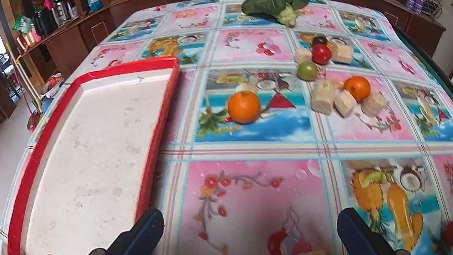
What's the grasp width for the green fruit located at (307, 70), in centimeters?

2.8

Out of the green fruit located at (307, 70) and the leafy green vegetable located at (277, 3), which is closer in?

green fruit

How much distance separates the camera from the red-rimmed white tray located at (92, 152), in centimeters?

19.6

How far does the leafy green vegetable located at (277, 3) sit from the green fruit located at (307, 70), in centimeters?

21.6

